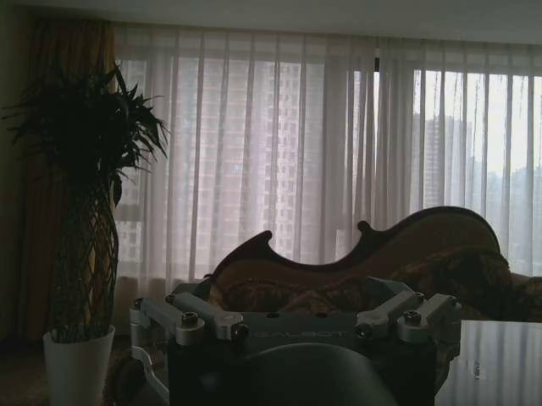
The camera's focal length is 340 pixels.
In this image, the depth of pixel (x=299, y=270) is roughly 1.8 meters.
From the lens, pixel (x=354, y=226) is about 2.4 meters away.
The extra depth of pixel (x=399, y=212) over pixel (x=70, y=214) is 0.8 meters.
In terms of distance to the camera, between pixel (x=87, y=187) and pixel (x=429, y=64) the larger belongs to pixel (x=429, y=64).
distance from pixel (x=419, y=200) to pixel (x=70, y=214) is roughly 2.3 meters
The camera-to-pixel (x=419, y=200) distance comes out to 2.5 meters.
